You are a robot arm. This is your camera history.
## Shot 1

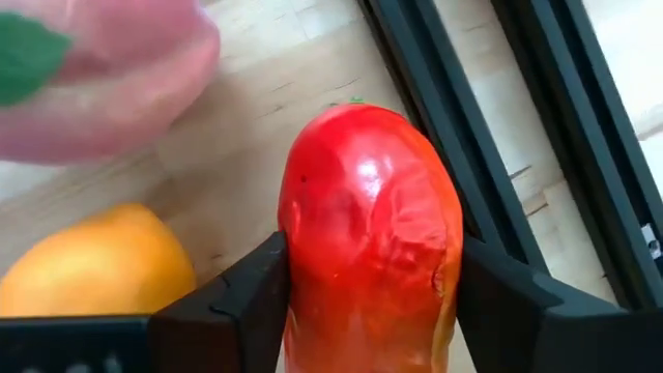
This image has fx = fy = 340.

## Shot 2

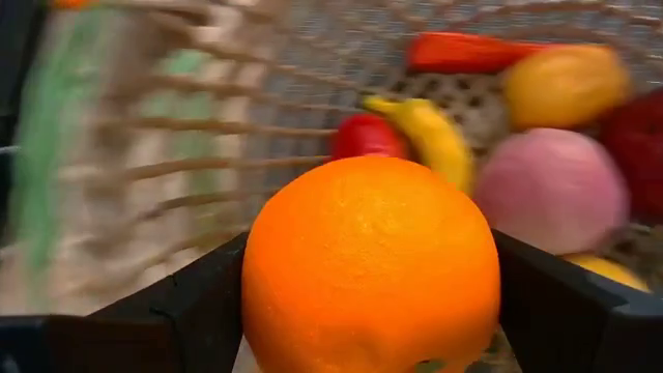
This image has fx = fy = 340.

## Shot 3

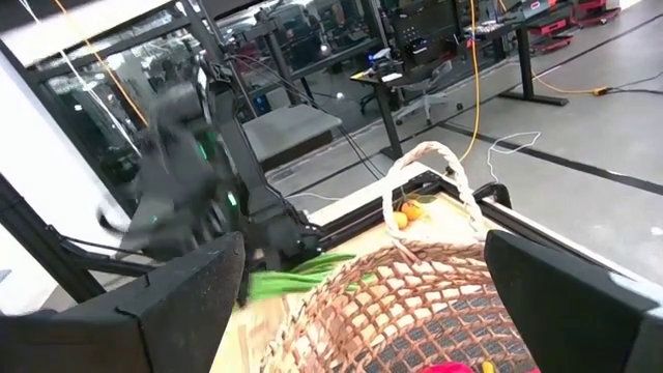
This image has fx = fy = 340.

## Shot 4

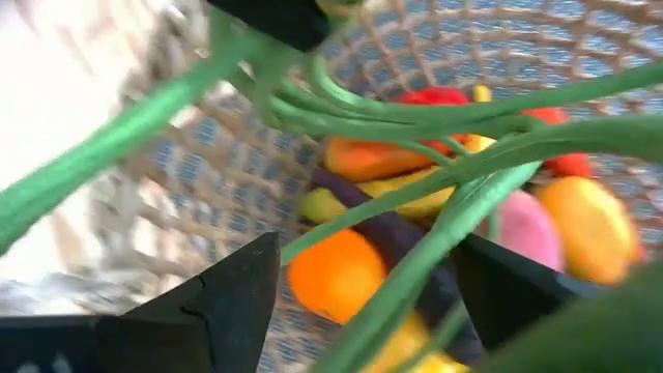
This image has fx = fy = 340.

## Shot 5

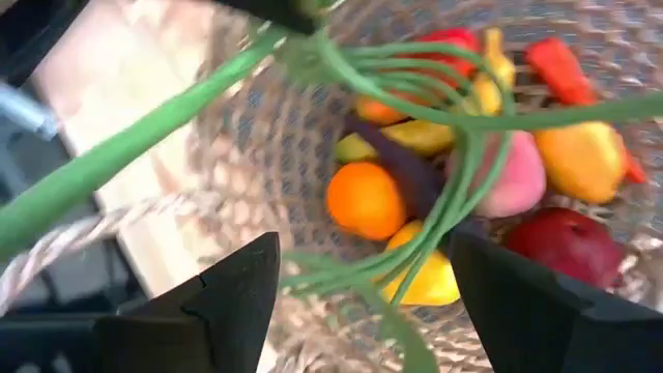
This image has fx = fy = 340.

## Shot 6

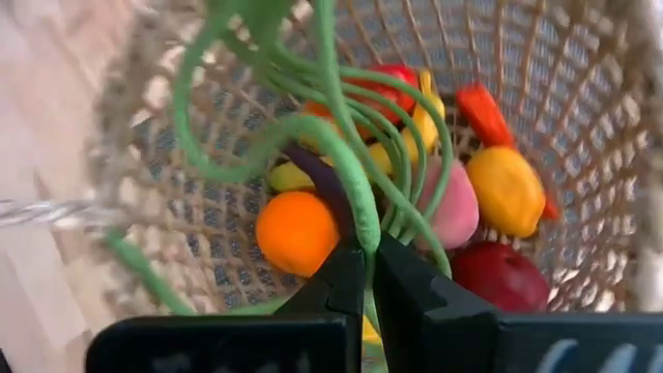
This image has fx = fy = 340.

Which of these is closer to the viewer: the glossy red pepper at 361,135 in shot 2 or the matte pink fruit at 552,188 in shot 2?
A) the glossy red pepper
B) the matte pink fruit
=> B) the matte pink fruit
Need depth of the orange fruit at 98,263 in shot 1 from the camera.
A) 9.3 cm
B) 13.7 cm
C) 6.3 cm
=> A) 9.3 cm
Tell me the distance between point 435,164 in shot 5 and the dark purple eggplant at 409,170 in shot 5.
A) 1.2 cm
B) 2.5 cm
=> B) 2.5 cm
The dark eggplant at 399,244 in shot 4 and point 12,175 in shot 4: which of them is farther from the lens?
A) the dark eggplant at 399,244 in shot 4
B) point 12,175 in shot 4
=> B) point 12,175 in shot 4
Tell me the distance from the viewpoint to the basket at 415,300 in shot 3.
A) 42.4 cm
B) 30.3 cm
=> A) 42.4 cm
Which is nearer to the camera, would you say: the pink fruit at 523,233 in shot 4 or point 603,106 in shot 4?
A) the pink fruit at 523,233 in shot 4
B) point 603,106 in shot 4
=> A) the pink fruit at 523,233 in shot 4
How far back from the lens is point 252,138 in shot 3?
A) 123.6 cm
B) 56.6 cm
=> A) 123.6 cm
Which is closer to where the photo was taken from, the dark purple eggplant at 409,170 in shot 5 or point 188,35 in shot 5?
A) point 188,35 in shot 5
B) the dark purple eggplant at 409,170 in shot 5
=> B) the dark purple eggplant at 409,170 in shot 5
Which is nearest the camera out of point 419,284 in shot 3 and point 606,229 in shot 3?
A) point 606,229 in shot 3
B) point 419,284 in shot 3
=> B) point 419,284 in shot 3
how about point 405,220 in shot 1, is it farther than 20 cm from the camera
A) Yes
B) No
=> B) No
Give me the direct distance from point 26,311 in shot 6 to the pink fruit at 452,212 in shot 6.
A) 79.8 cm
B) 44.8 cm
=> B) 44.8 cm
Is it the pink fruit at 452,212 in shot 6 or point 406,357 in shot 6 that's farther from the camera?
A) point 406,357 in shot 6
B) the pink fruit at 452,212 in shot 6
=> B) the pink fruit at 452,212 in shot 6
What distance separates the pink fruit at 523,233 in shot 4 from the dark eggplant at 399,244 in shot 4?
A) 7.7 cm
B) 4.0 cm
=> A) 7.7 cm
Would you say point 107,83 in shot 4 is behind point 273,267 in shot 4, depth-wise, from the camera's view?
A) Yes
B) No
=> A) Yes
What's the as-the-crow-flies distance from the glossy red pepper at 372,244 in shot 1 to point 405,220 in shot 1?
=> 1.0 cm
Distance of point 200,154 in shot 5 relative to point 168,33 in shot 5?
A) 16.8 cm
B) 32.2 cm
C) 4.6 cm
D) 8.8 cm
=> B) 32.2 cm
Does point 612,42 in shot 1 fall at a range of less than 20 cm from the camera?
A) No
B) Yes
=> B) Yes
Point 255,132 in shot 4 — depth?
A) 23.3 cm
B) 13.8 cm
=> A) 23.3 cm
